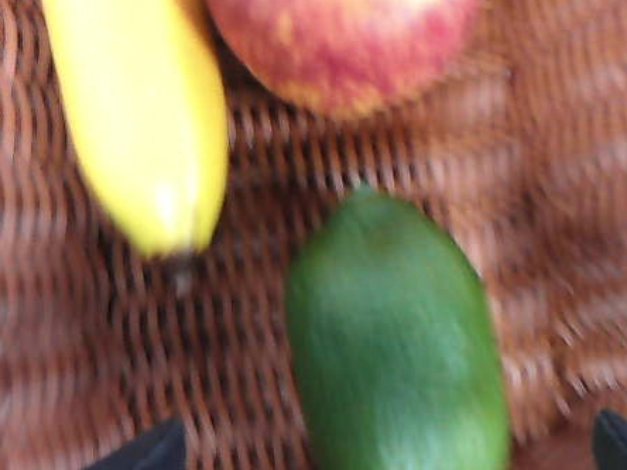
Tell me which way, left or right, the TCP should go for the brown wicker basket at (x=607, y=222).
Right

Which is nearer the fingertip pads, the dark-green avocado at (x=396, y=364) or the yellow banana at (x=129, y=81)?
The dark-green avocado

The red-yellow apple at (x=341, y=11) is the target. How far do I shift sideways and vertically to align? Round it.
1 cm to the left; 8 cm up

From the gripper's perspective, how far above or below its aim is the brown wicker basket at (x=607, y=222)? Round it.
2 cm up

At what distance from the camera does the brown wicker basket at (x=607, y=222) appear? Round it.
18 cm

